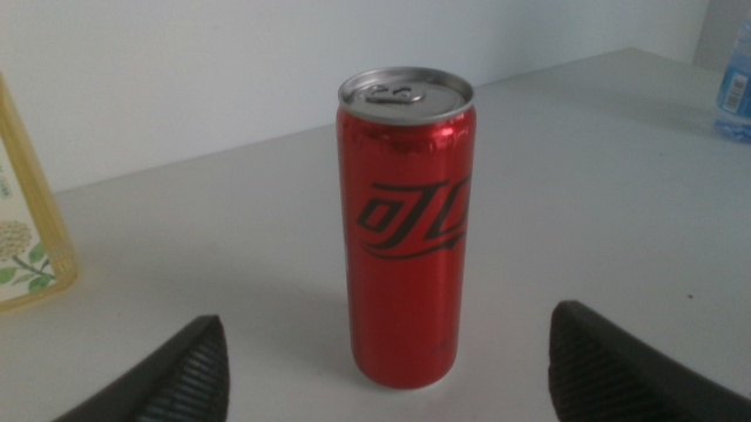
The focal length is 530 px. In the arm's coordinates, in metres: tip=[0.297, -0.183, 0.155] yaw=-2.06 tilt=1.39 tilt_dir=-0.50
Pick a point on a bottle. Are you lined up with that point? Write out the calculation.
Bottle: pixel (38, 256)
Going straight down, the gripper lands: below the picture
Gap right in the picture ≈ -0.208 m
Gap up in the picture ≈ 0.182 m
Picture right, in the arm's axes = (cos(yaw), sin(yaw)) = (cos(-2.06), sin(-2.06)) = (-0.470, -0.883)
Picture up, in the arm's axes = (-sin(yaw), cos(yaw)) = (0.883, -0.470)
Move = gap right × picture right + gap up × picture up = -0.208 × (-0.470, -0.883) + 0.182 × (0.883, -0.470) = (0.258, 0.098) m
Target = tip + move = (0.297, -0.183) + (0.258, 0.098) = (0.555, -0.085) m
Distance to move = √(0.258² + 0.098²) = 0.276 m
Lined up (within 0.02 m)? 0.276 ≥ 0.02, so no
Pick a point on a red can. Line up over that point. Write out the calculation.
Red can: pixel (405, 116)
Going straight down, the gripper lands: below the picture
Gap right in the picture ≈ 0.008 m
Gap up in the picture ≈ 0.086 m
Picture right, in the arm's axes = (cos(yaw), sin(yaw)) = (cos(-2.06), sin(-2.06)) = (-0.470, -0.883)
Picture up, in the arm's axes = (-sin(yaw), cos(yaw)) = (0.883, -0.470)
Move = gap right × picture right + gap up × picture up = 0.008 × (-0.470, -0.883) + 0.086 × (0.883, -0.470) = (0.072, -0.047) m
Target = tip + move = (0.297, -0.183) + (0.072, -0.047) = (0.369, -0.230) m
Distance to move = √(0.072² + (-0.047)²) = 0.086 m
Lined up already (within 0.02 m)? 0.086 ≥ 0.02, so no
